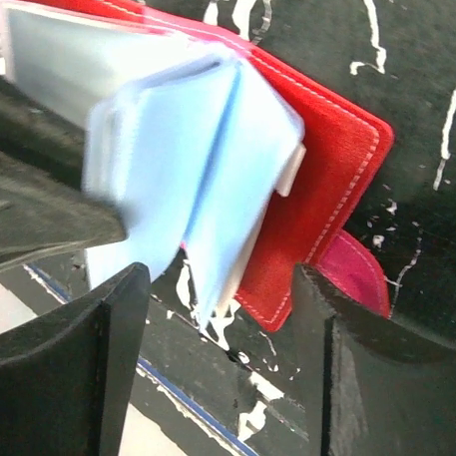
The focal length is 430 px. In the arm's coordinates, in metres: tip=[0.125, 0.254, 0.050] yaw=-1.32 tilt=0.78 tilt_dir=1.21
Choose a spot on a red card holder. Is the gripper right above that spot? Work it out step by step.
Red card holder: at (346, 134)
Going straight down, the gripper lands at: (261, 243)
Offset right in the image ≈ 0.026 m
Offset up in the image ≈ 0.045 m
Image right, in the arm's axes = (cos(yaw), sin(yaw)) = (cos(-1.32), sin(-1.32)) = (0.248, -0.969)
Image up, in the arm's axes = (-sin(yaw), cos(yaw)) = (0.969, 0.248)
Move = offset right · image right + offset up · image up = 0.026 · (0.248, -0.969) + 0.045 · (0.969, 0.248) = (0.050, -0.014) m
Goal = tip + move = (0.125, 0.254) + (0.050, -0.014) = (0.175, 0.240) m
Length of the move = √(0.050² + (-0.014)²) = 0.052 m
Lined up (within 0.02 m)? 0.052 ≥ 0.02, so no
